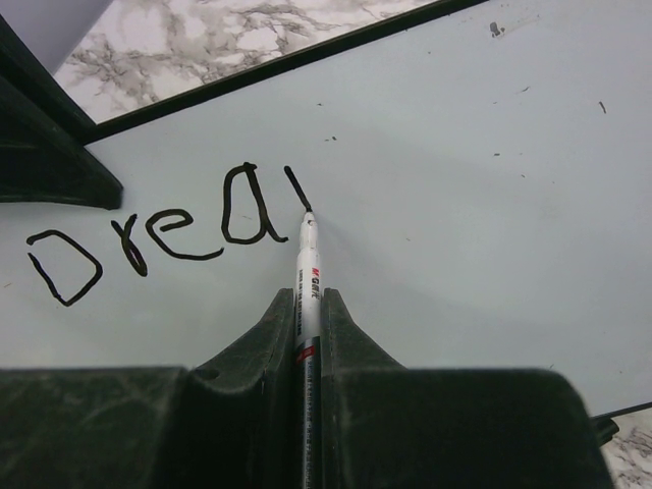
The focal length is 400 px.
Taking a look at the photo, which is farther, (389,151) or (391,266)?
(391,266)

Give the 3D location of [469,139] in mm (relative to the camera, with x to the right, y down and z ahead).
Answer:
(62, -48, 177)

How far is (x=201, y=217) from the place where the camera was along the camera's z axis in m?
0.185

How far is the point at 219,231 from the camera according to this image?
18.9 centimetres

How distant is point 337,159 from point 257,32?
16.75 inches

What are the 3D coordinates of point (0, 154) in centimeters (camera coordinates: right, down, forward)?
(-12.3, -3.5, 14.7)

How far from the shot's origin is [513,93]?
6.64 inches

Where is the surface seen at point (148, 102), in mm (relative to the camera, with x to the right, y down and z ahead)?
(-231, -185, 508)

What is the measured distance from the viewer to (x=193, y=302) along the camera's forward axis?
0.208 meters

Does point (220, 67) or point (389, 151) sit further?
point (220, 67)

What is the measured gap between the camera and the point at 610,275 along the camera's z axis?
0.225m

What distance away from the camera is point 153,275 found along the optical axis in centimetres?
19.8

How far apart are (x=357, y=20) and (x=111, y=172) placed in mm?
424

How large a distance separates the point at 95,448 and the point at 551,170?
207mm

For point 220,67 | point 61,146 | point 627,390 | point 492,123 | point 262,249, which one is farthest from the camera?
point 220,67

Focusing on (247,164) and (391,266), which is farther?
(391,266)

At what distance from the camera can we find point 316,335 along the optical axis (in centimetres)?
11.5

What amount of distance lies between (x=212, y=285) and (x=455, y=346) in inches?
5.80

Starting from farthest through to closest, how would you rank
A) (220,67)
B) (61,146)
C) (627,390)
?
(220,67), (627,390), (61,146)

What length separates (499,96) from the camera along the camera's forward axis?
169 mm

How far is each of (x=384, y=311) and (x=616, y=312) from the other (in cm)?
14.5

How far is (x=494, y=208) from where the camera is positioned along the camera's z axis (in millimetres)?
196

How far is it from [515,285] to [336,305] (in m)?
0.140
